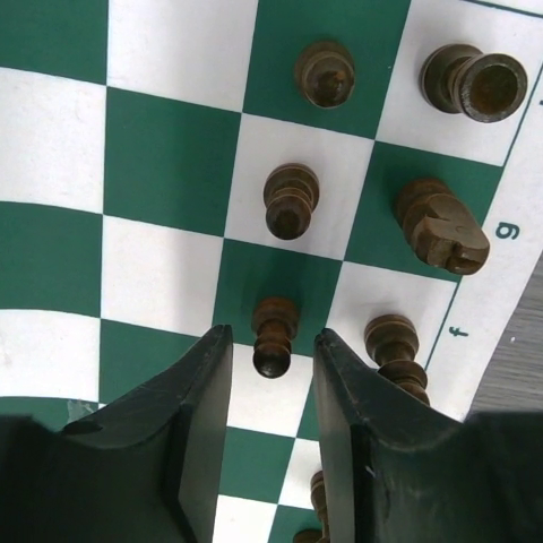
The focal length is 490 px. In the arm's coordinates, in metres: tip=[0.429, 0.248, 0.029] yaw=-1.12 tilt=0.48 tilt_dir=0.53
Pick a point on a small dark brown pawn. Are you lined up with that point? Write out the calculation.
Small dark brown pawn: pixel (276, 311)
Spot straight below the gripper: (269, 336)
Offset right in the image ≈ 0.002 m
Offset up in the image ≈ 0.007 m
Image right, in the arm's axes = (cos(yaw), sin(yaw)) = (cos(-1.12), sin(-1.12)) = (0.436, -0.900)
Image up, in the arm's axes = (-sin(yaw), cos(yaw)) = (0.900, 0.436)
Move = offset right · image right + offset up · image up = 0.002 · (0.436, -0.900) + 0.007 · (0.900, 0.436) = (0.007, 0.001) m
New position = tip + move = (0.429, 0.248) + (0.007, 0.001) = (0.436, 0.249) m
Length of the move = √(0.007² + 0.001²) = 0.007 m
Lined up (within 0.02 m)? 0.007 < 0.02, so yes
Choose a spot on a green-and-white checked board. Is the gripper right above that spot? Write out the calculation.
Green-and-white checked board: pixel (40, 240)
Spot straight below the gripper: (269, 336)
Offset right in the image ≈ -0.071 m
Offset up in the image ≈ 0.027 m
Image right, in the arm's axes = (cos(yaw), sin(yaw)) = (cos(-1.12), sin(-1.12)) = (0.436, -0.900)
Image up, in the arm's axes = (-sin(yaw), cos(yaw)) = (0.900, 0.436)
Move = offset right · image right + offset up · image up = -0.071 · (0.436, -0.900) + 0.027 · (0.900, 0.436) = (-0.007, 0.076) m
New position = tip + move = (0.429, 0.248) + (-0.007, 0.076) = (0.422, 0.324) m
Length of the move = √((-0.007)² + 0.076²) = 0.076 m
Lined up (within 0.02 m)? 0.076 ≥ 0.02, so no
